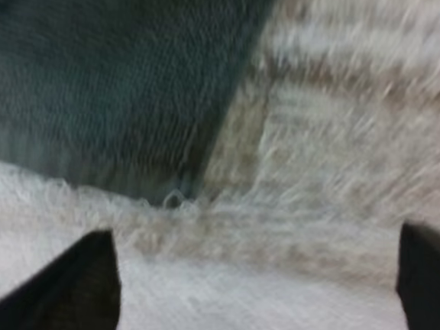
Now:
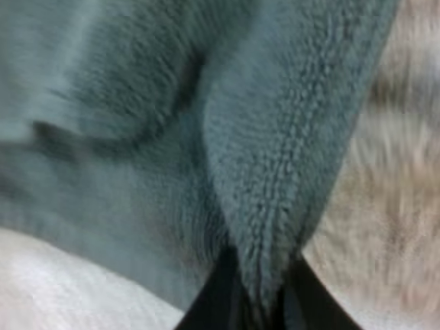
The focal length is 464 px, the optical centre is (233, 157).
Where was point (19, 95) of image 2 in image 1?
out of view
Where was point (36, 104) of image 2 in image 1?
out of view
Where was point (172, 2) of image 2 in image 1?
out of view
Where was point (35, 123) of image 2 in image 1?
out of view
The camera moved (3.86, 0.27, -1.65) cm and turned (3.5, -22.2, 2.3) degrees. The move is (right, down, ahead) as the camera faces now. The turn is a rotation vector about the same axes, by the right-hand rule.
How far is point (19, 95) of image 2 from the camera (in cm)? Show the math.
Match in image 1: out of view, so can't triangulate
Estimated depth ~ 16.2 cm
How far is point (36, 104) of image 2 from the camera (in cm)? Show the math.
Match in image 1: out of view, so can't triangulate
Estimated depth ~ 15.7 cm
